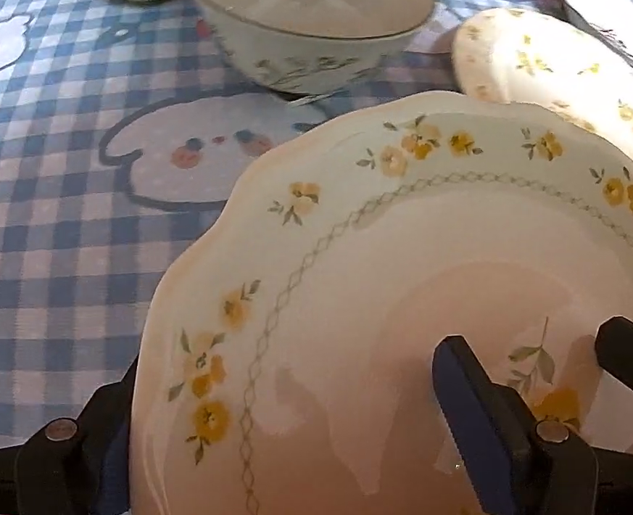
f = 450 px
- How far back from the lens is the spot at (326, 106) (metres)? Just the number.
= 0.242
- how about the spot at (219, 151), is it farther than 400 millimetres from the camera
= nope
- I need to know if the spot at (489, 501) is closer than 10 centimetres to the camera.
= yep
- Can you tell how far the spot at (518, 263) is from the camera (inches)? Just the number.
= 5.5
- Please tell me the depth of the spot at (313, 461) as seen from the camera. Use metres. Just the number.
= 0.105
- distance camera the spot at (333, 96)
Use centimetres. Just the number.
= 24.7
